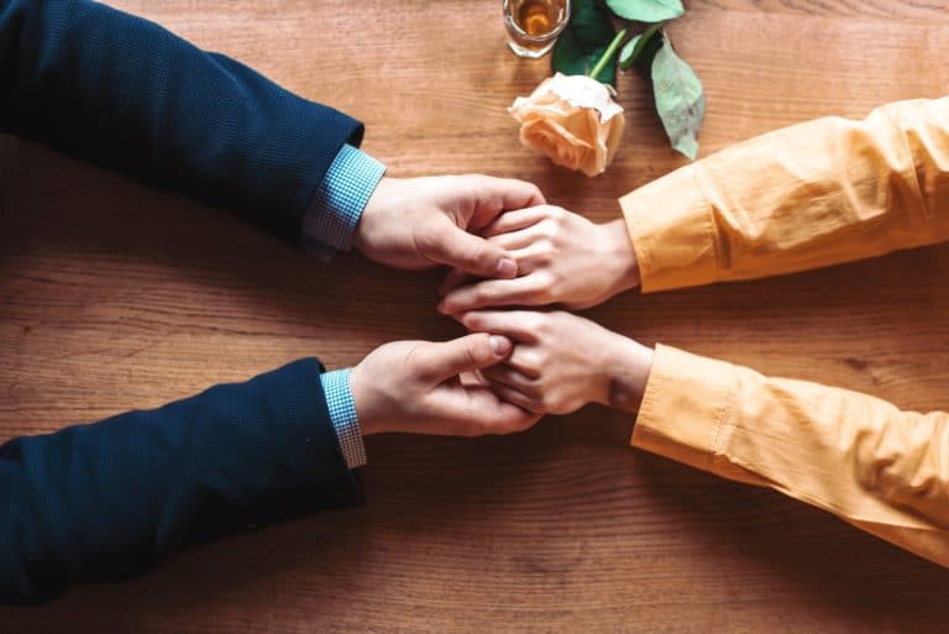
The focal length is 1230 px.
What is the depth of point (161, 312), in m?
1.061
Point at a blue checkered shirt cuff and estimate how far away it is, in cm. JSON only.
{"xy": [340, 202], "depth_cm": 101.4}
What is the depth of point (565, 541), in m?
1.051
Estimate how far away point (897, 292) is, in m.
1.063
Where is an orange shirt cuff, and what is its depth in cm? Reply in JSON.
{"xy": [671, 231], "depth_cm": 100.9}
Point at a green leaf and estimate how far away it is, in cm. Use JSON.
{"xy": [677, 99], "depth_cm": 103.4}
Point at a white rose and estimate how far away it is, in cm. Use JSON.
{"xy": [571, 122], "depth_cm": 99.5}
